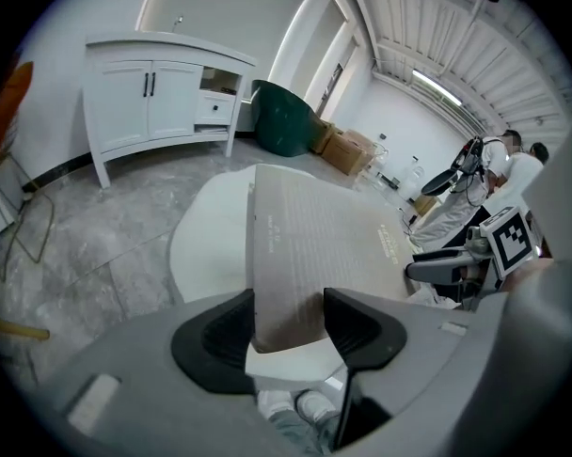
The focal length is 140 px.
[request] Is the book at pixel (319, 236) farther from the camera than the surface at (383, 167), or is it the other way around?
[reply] The more distant is the surface at (383, 167).
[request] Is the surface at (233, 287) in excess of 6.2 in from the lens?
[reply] Yes
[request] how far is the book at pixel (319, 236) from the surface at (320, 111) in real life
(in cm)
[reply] Just about 358.1 cm.
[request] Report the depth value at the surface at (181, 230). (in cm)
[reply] Roughly 30.3 cm.
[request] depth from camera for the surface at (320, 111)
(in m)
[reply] 2.530 m.
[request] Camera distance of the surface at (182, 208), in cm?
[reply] I'd say 62.9 cm.
